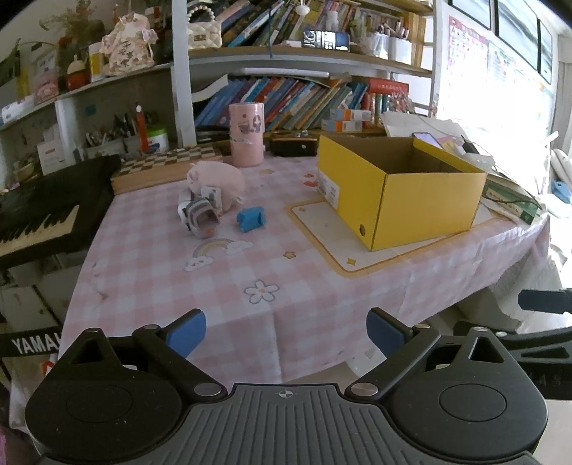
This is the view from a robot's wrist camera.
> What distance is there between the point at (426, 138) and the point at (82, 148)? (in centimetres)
115.7 centimetres
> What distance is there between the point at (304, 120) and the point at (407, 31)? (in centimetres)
57.3 centimetres
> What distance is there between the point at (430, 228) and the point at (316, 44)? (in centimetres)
68.9 centimetres
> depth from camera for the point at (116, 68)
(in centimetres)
47.6 centimetres
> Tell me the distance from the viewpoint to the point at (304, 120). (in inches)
33.7 inches
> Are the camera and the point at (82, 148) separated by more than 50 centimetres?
yes
